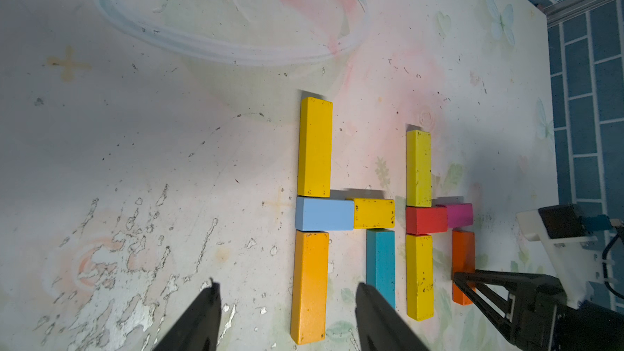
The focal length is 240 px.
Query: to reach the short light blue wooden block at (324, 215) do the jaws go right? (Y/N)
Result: Y
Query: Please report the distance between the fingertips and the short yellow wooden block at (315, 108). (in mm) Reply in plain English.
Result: Something like 164 mm.
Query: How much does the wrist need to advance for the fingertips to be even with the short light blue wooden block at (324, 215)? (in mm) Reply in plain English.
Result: Looks like 114 mm.
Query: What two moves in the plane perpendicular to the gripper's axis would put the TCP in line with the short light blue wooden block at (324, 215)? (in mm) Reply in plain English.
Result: It's 34 mm right and 62 mm down in the gripper's frame.
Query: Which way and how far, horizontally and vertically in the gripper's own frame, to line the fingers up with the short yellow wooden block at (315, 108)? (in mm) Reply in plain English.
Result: Aligning the claw with the short yellow wooden block at (315, 108) in the end effector's frame takes 25 mm right and 21 mm up.
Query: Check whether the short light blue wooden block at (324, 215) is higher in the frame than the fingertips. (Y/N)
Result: Y.
